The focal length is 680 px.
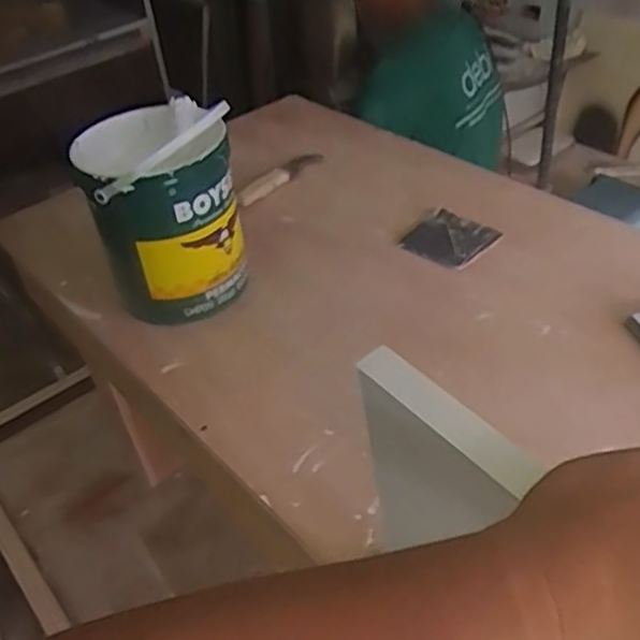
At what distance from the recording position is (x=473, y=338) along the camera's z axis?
29.40 inches

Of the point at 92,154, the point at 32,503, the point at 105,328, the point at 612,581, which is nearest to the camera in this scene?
the point at 612,581

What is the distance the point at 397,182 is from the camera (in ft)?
3.315

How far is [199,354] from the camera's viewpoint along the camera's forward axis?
0.767 meters

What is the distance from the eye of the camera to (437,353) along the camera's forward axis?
72.9cm

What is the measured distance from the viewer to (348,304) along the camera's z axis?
0.786 metres

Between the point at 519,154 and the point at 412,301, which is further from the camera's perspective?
the point at 519,154

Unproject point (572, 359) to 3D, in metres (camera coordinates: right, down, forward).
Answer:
(0.264, 0.041, 0.713)

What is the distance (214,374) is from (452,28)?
913 millimetres

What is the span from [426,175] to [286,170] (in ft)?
0.692

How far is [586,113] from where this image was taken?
2069 millimetres

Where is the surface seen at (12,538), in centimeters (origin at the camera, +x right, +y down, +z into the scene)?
(-56.5, 40.1, 125.4)

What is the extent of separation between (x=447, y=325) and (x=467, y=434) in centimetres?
42.8

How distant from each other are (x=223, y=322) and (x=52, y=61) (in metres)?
1.413

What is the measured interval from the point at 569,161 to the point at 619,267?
1.365 meters

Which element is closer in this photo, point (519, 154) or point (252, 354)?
point (252, 354)

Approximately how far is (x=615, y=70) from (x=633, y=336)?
155.8cm

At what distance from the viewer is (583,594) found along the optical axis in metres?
0.237

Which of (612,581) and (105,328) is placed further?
(105,328)

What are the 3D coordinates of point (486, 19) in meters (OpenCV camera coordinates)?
(0.533, -0.957, 2.178)

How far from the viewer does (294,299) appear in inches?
31.62

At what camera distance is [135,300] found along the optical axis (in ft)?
2.551

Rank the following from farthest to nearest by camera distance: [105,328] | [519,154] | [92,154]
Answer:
[519,154] → [105,328] → [92,154]
